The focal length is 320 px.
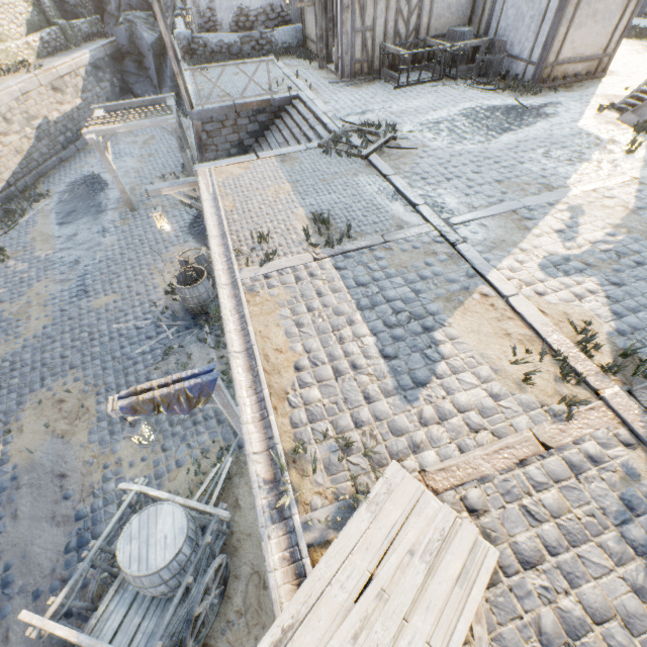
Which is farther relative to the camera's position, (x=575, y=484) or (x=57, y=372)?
(x=57, y=372)

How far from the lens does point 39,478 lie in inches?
272

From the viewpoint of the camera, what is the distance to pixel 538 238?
237 inches

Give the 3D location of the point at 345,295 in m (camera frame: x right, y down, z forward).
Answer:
(0.36, -0.46, 5.33)

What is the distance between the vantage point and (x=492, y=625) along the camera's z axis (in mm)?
2764

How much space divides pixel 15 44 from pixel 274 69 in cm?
1452

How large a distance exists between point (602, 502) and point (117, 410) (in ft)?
19.4

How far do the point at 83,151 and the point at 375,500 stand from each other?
911 inches

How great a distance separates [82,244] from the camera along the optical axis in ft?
40.3

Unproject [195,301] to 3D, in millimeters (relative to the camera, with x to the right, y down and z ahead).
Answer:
(-3635, -618, 9195)

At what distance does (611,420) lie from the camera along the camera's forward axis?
12.5 feet

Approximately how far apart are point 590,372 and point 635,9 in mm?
13698

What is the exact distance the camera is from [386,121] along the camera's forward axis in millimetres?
9625

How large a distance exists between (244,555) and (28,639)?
356cm

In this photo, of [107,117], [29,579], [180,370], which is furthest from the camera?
[107,117]

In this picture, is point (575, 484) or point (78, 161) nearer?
point (575, 484)

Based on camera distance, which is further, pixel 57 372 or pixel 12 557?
pixel 57 372

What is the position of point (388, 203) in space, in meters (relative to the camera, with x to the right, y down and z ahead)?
(1.43, -2.62, 7.07)

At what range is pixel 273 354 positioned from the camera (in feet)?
15.3

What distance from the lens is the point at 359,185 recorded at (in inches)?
301

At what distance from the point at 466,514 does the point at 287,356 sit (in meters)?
2.79

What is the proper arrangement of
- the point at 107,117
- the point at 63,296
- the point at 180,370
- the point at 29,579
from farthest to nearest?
the point at 107,117 > the point at 63,296 > the point at 180,370 > the point at 29,579

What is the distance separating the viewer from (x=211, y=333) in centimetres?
916
